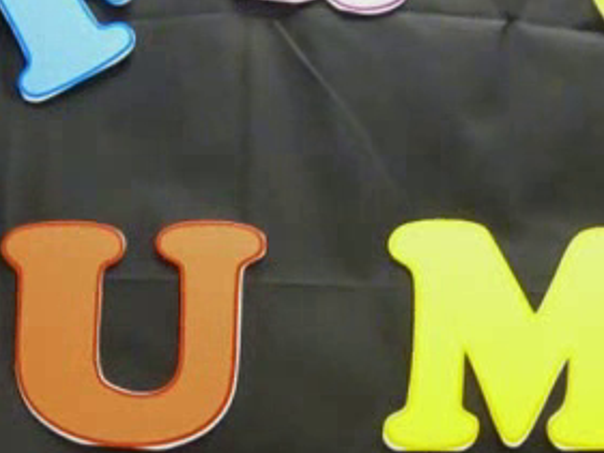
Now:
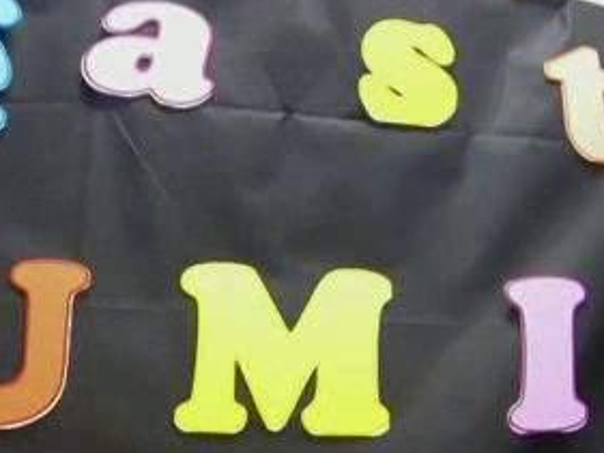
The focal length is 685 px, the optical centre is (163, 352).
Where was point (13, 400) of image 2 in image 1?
[167, 411]
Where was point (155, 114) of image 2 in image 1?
[335, 24]
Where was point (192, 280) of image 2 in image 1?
[403, 243]
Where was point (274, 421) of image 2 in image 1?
[512, 434]
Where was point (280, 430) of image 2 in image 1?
[520, 445]
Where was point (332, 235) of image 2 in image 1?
[579, 182]
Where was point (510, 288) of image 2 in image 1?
out of view
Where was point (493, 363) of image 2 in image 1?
out of view
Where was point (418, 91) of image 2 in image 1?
out of view
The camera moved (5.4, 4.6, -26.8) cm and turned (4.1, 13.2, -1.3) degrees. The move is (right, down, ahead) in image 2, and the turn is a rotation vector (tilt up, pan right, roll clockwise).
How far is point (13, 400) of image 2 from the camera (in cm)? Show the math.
Match in image 1: (167, 411)
Lens distortion: too large to triangulate
Estimated depth ≈ 101.5 cm
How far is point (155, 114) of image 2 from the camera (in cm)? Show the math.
Match in image 1: (335, 24)
Lens distortion: too large to triangulate
Estimated depth ≈ 104.5 cm
